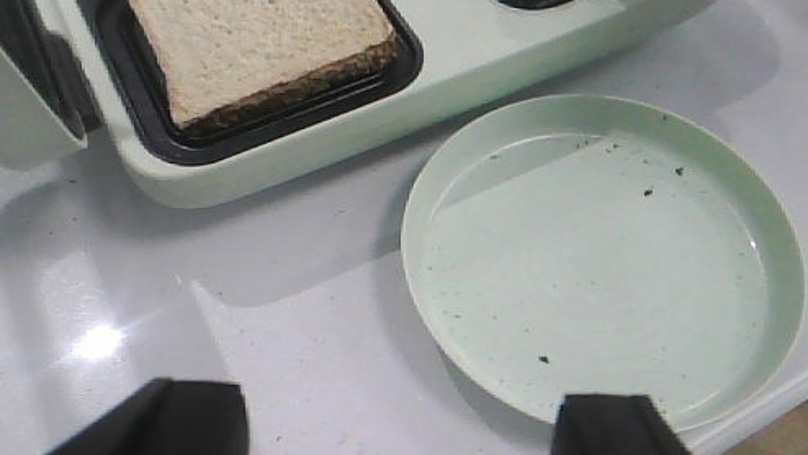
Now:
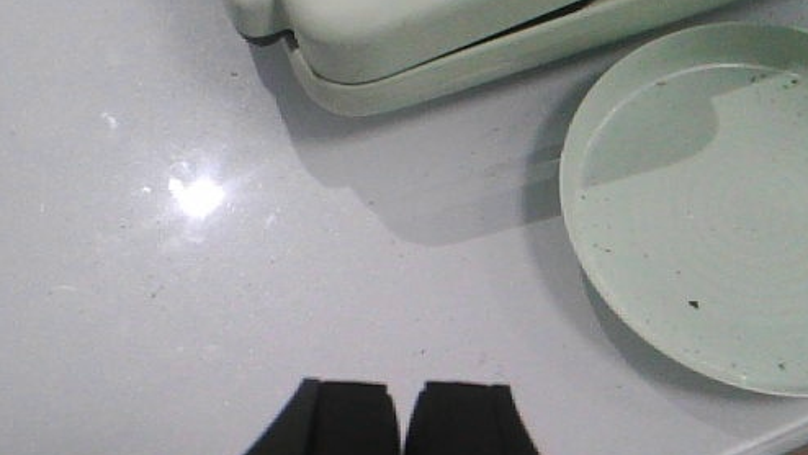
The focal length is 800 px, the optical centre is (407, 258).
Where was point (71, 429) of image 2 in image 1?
out of view
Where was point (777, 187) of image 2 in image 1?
[610, 241]
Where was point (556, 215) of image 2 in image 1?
[404, 287]
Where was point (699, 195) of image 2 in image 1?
[539, 255]
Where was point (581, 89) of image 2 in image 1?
[420, 167]
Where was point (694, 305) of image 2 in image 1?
[544, 360]
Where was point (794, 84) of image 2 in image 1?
[615, 147]
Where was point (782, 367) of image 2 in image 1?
hidden
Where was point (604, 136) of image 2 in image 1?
[445, 209]
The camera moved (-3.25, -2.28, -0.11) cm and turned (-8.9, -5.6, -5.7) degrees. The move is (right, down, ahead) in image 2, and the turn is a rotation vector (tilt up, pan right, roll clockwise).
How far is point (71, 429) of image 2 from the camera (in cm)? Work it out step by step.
Same point in image 1: out of view, so can't triangulate
Depth by eye ≈ 34.7 cm
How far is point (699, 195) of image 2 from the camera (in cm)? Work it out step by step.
Same point in image 1: (539, 255)
Lens distortion: small
Without the rotation = (539, 255) rotated by (8.9, 5.6, 5.7) degrees = (629, 146)
Disparity in x = 629 - 699 = -70 px
Pixels from centre = 629 - 407 = 222 px
Depth = (focal length × move right - pixels from centre × move ahead) / disparity = (800 × (-3.25) - 222 × (-0.11)) / (-70) = (-2600 - (-24.42)) / (-70) = -2575.58 / (-70) = 36.8 cm
